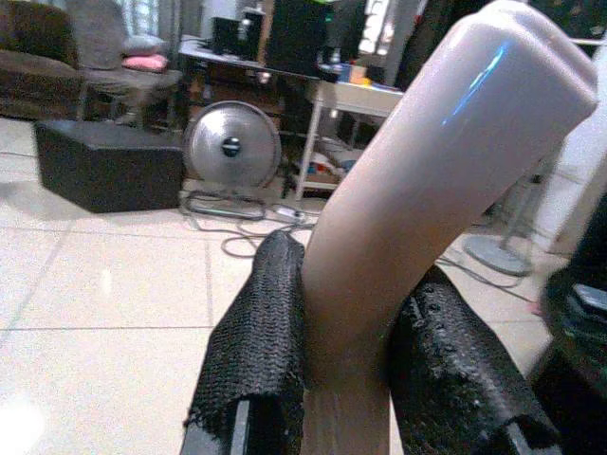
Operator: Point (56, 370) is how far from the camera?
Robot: About 905 millimeters.
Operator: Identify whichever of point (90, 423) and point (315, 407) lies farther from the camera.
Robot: Point (90, 423).
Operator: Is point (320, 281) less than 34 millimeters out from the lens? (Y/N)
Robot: N.
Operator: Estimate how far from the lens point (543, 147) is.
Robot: About 64 millimeters.
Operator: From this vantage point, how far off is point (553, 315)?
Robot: About 898 millimeters.
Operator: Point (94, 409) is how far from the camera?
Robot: About 843 millimeters.
